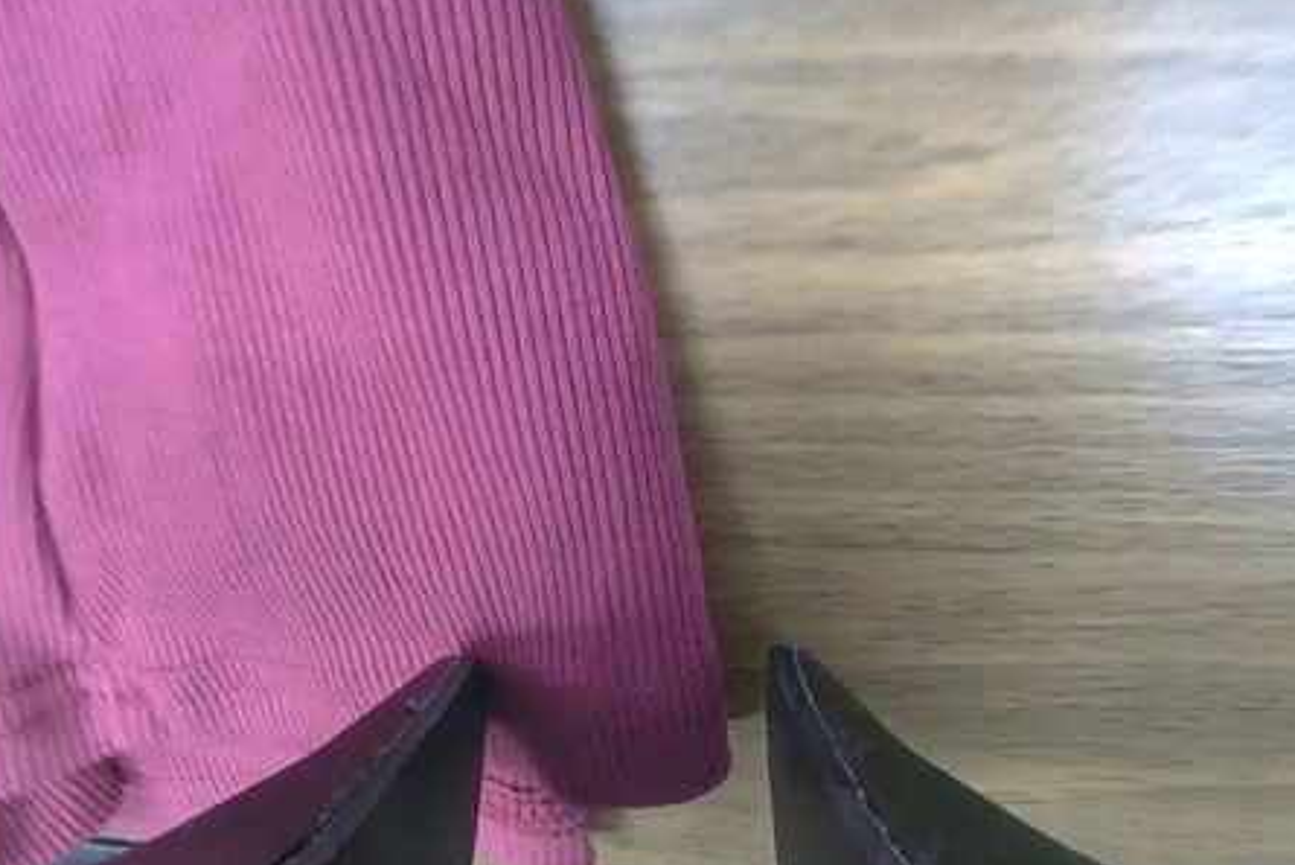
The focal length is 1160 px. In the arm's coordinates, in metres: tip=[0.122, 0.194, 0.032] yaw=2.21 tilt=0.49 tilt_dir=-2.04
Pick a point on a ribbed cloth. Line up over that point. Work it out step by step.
Ribbed cloth: pixel (196, 362)
Going straight down, the gripper lands at: (623, 680)
Offset right in the image ≈ -0.054 m
Offset up in the image ≈ 0.040 m
Image right, in the arm's axes = (cos(yaw), sin(yaw)) = (cos(2.21), sin(2.21)) = (-0.597, 0.803)
Image up, in the arm's axes = (-sin(yaw), cos(yaw)) = (-0.803, -0.597)
Move = offset right × image right + offset up × image up = -0.054 × (-0.597, 0.803) + 0.040 × (-0.803, -0.597) = (0.000, -0.067) m
New position = tip + move = (0.122, 0.194) + (0.000, -0.067) = (0.122, 0.127) m
Length of the move = √(0.000² + (-0.067)²) = 0.067 m
Already lined up (within 0.02 m)? 0.067 ≥ 0.02, so no
